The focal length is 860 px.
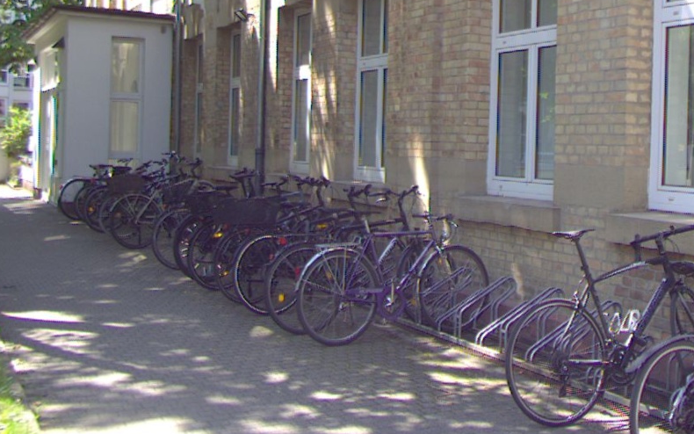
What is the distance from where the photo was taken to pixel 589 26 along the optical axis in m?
6.32

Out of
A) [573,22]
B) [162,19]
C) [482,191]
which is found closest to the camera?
[573,22]

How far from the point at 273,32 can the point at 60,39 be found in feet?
20.0

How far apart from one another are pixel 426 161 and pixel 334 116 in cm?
250

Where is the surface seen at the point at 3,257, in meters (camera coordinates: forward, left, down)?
(10.90, 4.12, 0.45)

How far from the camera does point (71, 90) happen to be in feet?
54.3

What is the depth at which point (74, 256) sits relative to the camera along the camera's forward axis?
36.0ft

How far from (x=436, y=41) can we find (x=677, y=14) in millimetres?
2838

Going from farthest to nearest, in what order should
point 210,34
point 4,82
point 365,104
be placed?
point 4,82 → point 210,34 → point 365,104

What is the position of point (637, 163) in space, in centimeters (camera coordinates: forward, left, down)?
(625, -215, -37)

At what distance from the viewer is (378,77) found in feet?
32.9

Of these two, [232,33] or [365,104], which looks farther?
[232,33]

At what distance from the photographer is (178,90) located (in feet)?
55.4

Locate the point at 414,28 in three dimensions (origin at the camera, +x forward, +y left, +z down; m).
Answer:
(8.59, -0.68, -1.83)

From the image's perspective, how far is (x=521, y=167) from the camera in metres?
7.58

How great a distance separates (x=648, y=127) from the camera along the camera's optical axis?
6168 millimetres

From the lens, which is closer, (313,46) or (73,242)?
(313,46)

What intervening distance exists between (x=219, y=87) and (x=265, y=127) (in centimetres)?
282

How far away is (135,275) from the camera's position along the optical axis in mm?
9511

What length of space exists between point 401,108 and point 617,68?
3050 millimetres

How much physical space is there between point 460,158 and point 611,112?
2068 mm

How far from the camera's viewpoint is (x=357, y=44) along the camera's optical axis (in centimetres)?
1055

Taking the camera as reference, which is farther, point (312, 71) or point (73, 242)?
point (73, 242)
